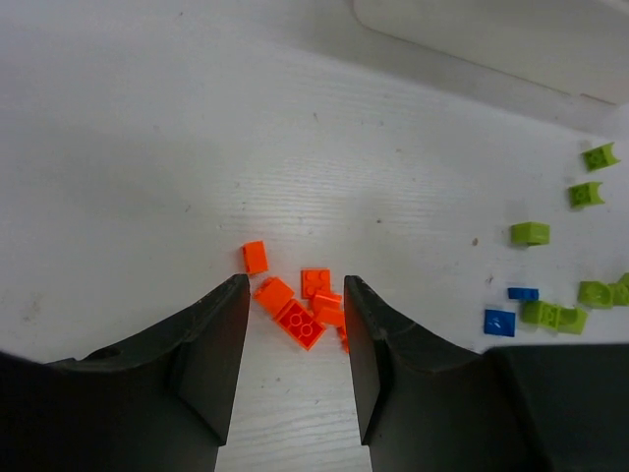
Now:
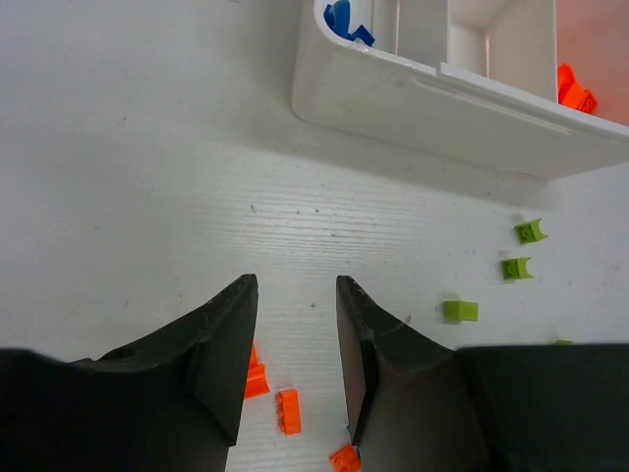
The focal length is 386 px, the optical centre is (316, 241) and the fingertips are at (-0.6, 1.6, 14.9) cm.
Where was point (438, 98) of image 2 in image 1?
out of view
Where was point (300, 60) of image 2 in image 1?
out of view
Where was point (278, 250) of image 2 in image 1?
[342, 161]
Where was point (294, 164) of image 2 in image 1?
[355, 74]
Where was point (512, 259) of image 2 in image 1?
[582, 184]
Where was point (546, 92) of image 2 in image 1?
out of view
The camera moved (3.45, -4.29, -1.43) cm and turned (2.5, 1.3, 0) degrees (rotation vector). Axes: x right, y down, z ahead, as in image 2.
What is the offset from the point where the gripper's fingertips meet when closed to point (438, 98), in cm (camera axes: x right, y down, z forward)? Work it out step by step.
Same point in image 1: out of view, so can't triangulate
Estimated depth ≈ 21.3 cm
Right of the camera = (x - centre x) · depth / focal length = (438 - 316) · 21.3 / 386 = 6.7 cm
Down from the camera = (y - centre y) · depth / focal length = (98 - 241) · 21.3 / 386 = -7.9 cm
Offset = (right, down, depth) - fingertips = (6.7, -7.9, 21.3) - (-0.6, 1.6, 14.9) = (7.3, -9.5, 6.4) cm
Between the fingers? no
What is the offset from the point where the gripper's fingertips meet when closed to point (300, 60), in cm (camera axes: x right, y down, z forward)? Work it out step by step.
Same point in image 1: out of view, so can't triangulate
Estimated depth ≈ 23.3 cm
Right of the camera = (x - centre x) · depth / focal length = (300 - 316) · 23.3 / 386 = -1.0 cm
Down from the camera = (y - centre y) · depth / focal length = (60 - 241) · 23.3 / 386 = -10.9 cm
Offset = (right, down, depth) - fingertips = (-1.0, -10.9, 23.3) - (-0.6, 1.6, 14.9) = (-0.4, -12.5, 8.4) cm
Between the fingers? no
